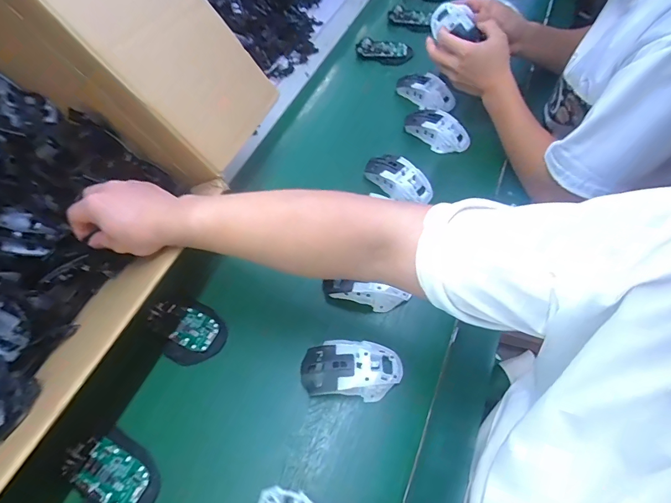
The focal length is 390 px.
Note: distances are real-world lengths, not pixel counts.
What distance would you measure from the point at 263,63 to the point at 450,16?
36.8cm

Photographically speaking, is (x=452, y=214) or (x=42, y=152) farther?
(x=42, y=152)

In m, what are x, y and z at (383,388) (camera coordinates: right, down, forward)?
(0.055, 0.156, 0.441)

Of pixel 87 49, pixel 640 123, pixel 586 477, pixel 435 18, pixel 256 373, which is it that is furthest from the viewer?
pixel 435 18

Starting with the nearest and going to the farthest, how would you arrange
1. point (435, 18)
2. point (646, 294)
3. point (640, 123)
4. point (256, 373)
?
point (646, 294)
point (640, 123)
point (256, 373)
point (435, 18)

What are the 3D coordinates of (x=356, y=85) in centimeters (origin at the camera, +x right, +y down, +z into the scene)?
(4.4, -34.1, 79.5)

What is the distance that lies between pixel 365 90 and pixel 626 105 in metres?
0.470

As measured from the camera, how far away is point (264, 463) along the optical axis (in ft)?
1.769

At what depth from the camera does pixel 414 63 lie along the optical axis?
789 millimetres

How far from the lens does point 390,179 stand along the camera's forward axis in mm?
590

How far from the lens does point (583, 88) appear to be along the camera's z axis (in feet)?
1.766

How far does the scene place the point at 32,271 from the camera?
43.9cm

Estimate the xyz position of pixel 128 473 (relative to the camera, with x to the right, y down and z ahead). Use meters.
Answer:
(-0.220, 0.237, 0.412)

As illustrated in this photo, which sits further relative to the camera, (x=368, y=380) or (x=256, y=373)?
(x=256, y=373)

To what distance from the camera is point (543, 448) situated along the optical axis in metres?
0.279

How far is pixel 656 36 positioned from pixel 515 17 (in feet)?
0.938

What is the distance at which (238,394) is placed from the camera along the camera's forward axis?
56.9 cm

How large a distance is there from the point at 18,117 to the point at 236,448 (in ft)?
1.677

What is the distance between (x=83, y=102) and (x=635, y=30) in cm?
65.5

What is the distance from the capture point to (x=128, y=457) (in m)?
0.421

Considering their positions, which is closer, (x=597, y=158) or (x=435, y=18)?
(x=597, y=158)

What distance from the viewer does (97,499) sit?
39.8cm

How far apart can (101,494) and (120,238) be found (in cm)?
26.6
